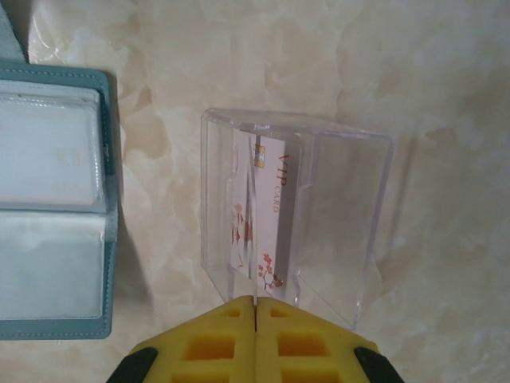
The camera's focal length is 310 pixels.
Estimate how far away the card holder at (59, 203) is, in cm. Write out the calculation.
Actual span ~ 15.1 cm
Edge pixels: (58, 68), (58, 338)
Apparent span = 338 - 68 = 270 px
Depth = focal length * actual span / apparent span = 310 * 15.1 / 270 = 17.3 cm
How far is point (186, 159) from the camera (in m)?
0.188
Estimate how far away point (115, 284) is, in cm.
21.1
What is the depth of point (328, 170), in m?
0.199
